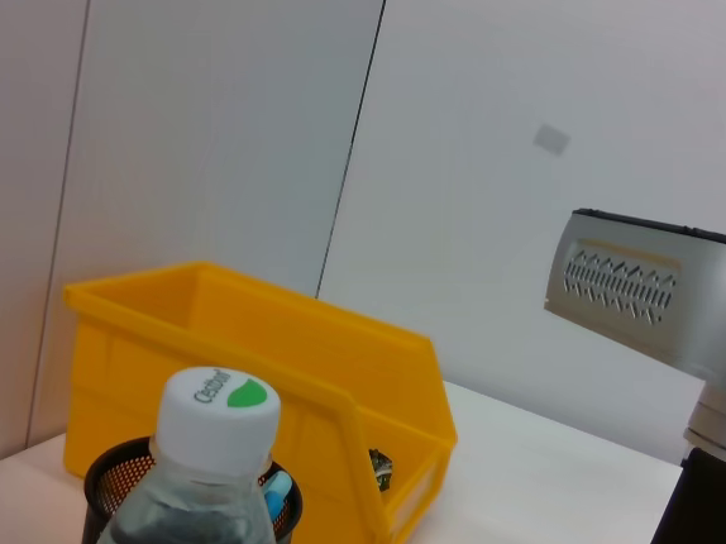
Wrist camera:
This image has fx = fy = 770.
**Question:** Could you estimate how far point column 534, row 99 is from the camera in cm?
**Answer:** Approx. 77.1 cm.

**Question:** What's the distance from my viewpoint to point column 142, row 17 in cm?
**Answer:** Approx. 47.6 cm.

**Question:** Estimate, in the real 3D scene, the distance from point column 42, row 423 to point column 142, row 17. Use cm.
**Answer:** Approx. 26.9 cm.

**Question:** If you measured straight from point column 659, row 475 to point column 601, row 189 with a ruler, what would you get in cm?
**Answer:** Approx. 27.4 cm.

